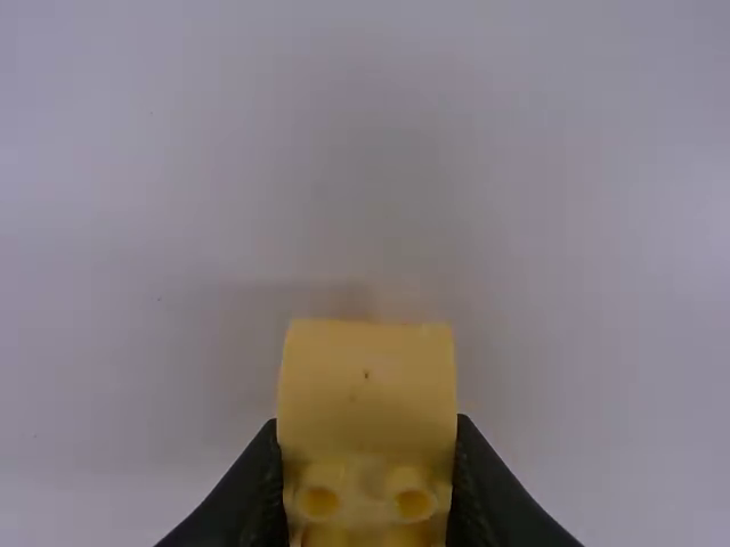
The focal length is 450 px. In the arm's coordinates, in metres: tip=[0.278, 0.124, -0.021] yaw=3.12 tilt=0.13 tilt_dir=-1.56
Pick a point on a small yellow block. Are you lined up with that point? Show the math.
Small yellow block: at (366, 388)
Where the gripper would land: (369, 442)
Gap right in the image ≈ 0.000 m
Gap up in the image ≈ 0.020 m
Image right, in the arm's axes = (cos(yaw), sin(yaw)) = (cos(3.12), sin(3.12)) = (-1.000, 0.022)
Image up, in the arm's axes = (-sin(yaw), cos(yaw)) = (-0.022, -1.000)
Move = gap right × image right + gap up × image up = 0.000 × (-1.000, 0.022) + 0.020 × (-0.022, -1.000) = (0.000, -0.020) m
Target = tip + move = (0.278, 0.124) + (0.000, -0.020) = (0.278, 0.104) m
Length of the move = √(0.000² + (-0.020)²) = 0.02000 m
Lined up (within 0.02 m)? 0.02000 ≥ 0.02, so no
